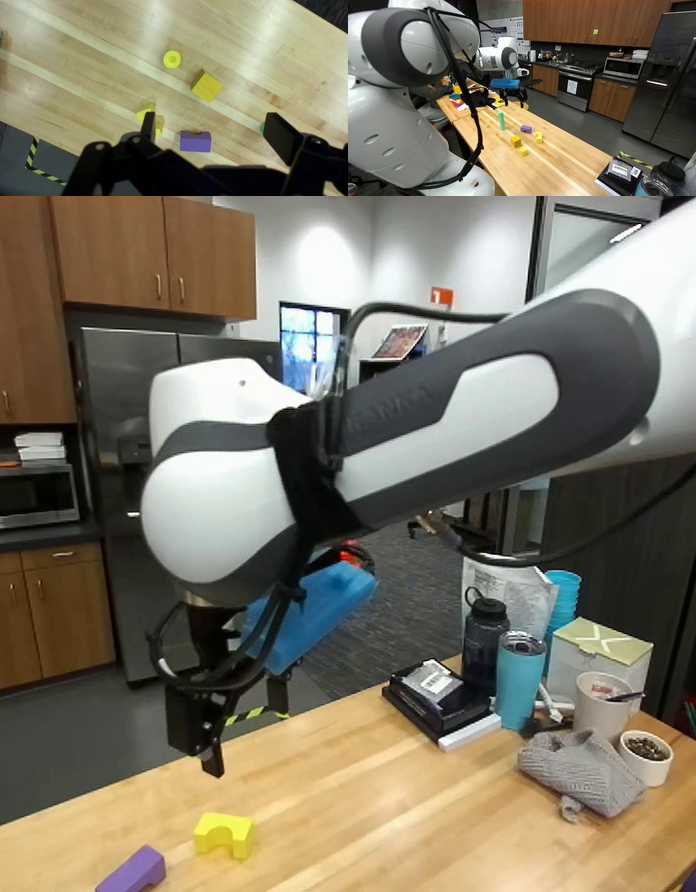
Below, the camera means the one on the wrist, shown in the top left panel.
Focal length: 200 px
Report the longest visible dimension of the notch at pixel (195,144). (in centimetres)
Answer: 7.6 centimetres.
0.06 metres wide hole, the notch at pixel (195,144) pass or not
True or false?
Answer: True.
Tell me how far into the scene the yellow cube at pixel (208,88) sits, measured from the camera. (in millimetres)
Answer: 429 millimetres.
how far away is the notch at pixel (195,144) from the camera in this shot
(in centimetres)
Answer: 49.0 centimetres.
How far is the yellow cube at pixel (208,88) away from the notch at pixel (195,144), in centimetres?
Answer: 15.0 centimetres.
